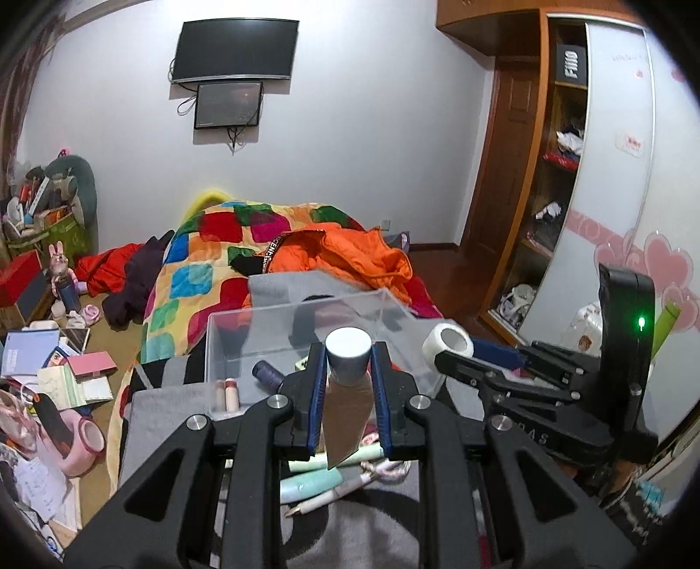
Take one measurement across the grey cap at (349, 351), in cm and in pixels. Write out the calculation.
True span: about 2.6 cm
Edge pixels: (345, 327), (355, 384)
Apparent span = sqrt((355 - 345)^2 + (384 - 327)^2) = 58 px
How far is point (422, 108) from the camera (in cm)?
171.2
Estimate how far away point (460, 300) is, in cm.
183.7
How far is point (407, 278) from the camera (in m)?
0.672
